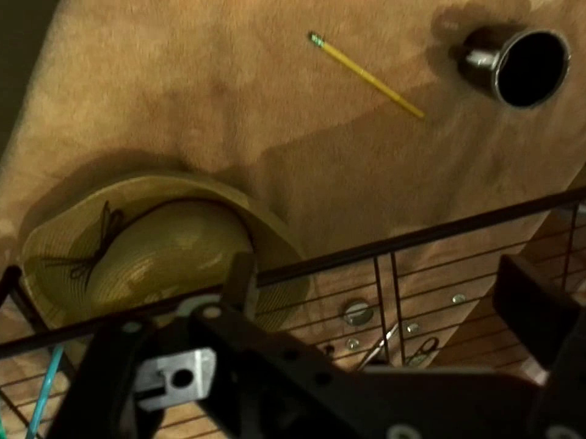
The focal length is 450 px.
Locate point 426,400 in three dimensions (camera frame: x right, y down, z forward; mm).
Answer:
(26, 36, 88)

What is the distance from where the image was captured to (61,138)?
435mm

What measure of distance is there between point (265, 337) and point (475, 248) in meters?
0.561

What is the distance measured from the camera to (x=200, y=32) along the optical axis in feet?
1.334

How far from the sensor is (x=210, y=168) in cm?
47.9

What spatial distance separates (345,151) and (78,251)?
0.310 metres

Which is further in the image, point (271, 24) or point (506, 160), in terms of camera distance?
point (506, 160)

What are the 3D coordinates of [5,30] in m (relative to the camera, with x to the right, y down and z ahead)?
(-0.660, -0.434, 1.023)

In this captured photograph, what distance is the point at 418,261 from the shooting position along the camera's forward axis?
596 millimetres

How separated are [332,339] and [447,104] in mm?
348

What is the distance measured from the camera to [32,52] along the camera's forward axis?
1.055 m

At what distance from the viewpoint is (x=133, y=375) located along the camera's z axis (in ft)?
0.303

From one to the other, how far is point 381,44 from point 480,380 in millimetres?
405

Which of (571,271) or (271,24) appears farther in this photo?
(571,271)

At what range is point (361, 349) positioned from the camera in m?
0.652

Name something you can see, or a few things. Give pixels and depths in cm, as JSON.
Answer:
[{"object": "pencil", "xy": [366, 75], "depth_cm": 45.2}, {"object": "mug", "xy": [530, 71], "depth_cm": 42.3}]

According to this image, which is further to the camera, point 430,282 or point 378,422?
point 430,282

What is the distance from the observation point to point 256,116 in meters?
0.456
